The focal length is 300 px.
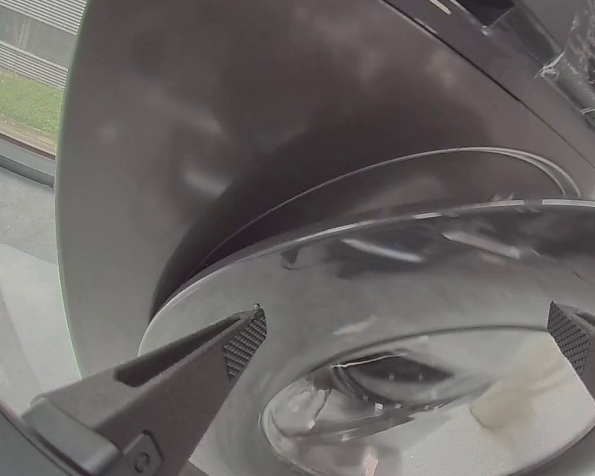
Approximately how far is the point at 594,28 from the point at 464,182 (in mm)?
137

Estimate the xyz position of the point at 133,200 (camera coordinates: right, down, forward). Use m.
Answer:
(-0.082, -0.015, 0.151)

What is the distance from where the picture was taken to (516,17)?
0.303ft

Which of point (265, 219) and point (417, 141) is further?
point (265, 219)

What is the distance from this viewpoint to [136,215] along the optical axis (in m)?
0.156

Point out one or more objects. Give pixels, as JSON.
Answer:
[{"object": "door", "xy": [425, 262]}]

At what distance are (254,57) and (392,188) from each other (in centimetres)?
10.1

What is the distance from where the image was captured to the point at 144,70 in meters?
0.111

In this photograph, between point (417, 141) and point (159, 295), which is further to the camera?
point (159, 295)

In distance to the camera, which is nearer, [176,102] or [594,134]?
[176,102]

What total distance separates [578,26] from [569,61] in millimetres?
24

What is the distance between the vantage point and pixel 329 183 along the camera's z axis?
15.5cm

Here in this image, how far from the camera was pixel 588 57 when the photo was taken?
102mm

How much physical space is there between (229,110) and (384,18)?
0.077m

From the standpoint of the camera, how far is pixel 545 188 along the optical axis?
0.605 feet

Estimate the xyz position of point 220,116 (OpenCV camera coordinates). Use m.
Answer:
(-0.035, -0.050, 0.127)

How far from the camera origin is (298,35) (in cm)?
10.5

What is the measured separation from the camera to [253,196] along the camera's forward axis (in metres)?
0.155
